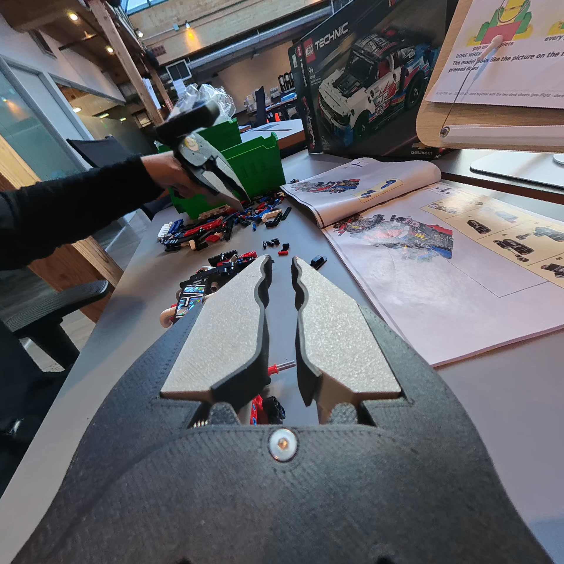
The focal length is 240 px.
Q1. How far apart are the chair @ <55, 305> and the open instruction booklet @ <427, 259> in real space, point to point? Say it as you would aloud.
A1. Sixty-seven centimetres.

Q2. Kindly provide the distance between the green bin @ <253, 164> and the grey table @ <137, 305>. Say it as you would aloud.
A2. Thirty-nine centimetres.

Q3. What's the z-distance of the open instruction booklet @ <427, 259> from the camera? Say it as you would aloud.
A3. Twenty-four centimetres.

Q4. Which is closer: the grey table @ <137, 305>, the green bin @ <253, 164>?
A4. The grey table.

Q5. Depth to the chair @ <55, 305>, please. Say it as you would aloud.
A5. Forty-nine centimetres.

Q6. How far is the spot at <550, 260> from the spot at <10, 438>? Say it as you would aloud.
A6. Fifty-five centimetres.

